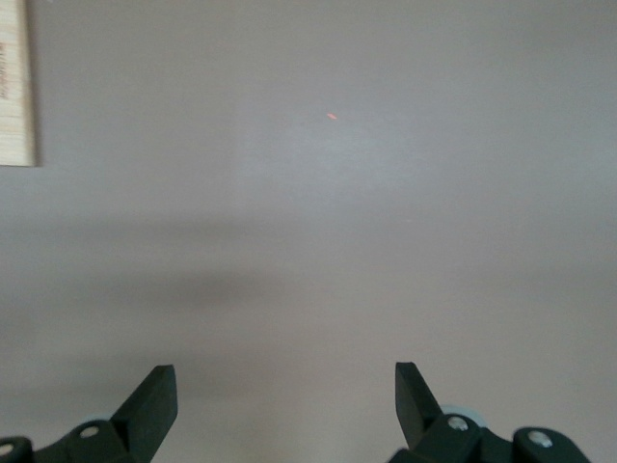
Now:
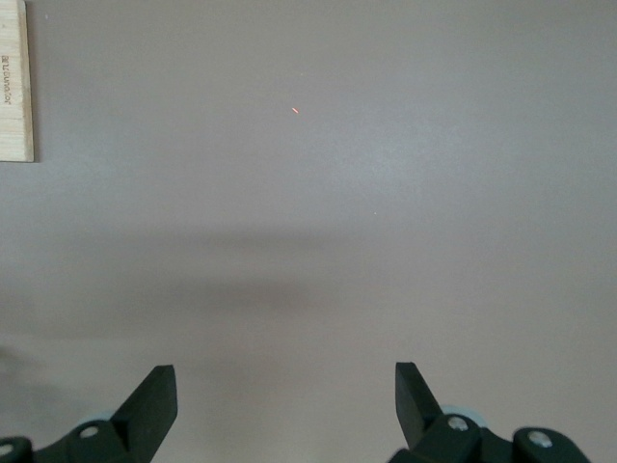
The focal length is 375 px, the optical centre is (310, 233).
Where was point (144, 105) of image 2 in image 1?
[167, 106]
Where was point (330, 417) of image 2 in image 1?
[362, 423]
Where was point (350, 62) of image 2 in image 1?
[387, 69]
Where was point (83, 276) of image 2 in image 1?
[95, 294]
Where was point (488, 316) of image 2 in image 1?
[510, 317]
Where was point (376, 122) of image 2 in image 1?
[411, 131]
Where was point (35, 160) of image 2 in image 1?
[36, 164]
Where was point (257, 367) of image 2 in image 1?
[290, 380]
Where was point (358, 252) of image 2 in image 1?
[392, 259]
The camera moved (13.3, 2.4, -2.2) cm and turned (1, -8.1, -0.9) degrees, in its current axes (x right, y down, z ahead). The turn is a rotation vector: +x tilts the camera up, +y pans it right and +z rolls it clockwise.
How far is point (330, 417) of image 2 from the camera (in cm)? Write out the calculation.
Match in image 1: (362, 423)
Lens distortion: small
Corrected for the turn = (362, 423) rotated by (-1, 8.1, 0.9) degrees = (415, 438)
Shift in x = 415 - 330 = 85 px
Pixels from centre = 415 - 310 = 105 px
Depth = (focal length * move right - pixels from centre * move ahead) / shift = (375 * 13.3 - 105 * (-2.2)) / 85 = (4987.5 - (-231)) / 85 = 5218.5 / 85 = 61.4 cm
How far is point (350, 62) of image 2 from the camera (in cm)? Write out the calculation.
Match in image 1: (387, 69)
Lens distortion: small
Corrected for the turn = (387, 69) rotated by (-1, 8.1, 0.9) degrees = (446, 72)
Shift in x = 446 - 350 = 96 px
Pixels from centre = 446 - 310 = 136 px
Depth = (focal length * move right - pixels from centre * move ahead) / shift = (375 * 13.3 - 136 * (-2.2)) / 96 = (4987.5 - (-299.2)) / 96 = 5286.7 / 96 = 55.1 cm
